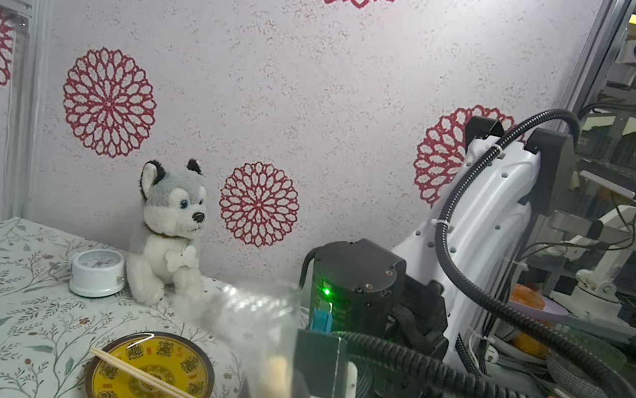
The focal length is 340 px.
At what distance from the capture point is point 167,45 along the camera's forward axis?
0.659 metres

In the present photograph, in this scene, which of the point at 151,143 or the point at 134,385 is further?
the point at 151,143

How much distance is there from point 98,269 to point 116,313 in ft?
0.249

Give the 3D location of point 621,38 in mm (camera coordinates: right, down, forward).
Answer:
(483, -242, 604)

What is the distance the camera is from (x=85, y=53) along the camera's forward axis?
0.666 m

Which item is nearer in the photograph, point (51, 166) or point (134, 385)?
point (134, 385)

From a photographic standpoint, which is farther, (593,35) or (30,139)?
(30,139)

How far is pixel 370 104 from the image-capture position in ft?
2.185

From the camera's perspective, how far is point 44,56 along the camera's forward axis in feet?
2.192

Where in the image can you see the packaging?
[255, 312]

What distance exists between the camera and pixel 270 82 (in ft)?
2.182

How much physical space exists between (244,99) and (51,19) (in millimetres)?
443

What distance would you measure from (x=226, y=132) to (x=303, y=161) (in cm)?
17.1

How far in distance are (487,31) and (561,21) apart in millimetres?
116

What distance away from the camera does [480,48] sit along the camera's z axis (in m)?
0.641

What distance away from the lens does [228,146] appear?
693mm

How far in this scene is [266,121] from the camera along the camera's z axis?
26.76 inches

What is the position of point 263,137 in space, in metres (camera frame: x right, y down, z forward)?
(-0.117, -0.118, 0.686)
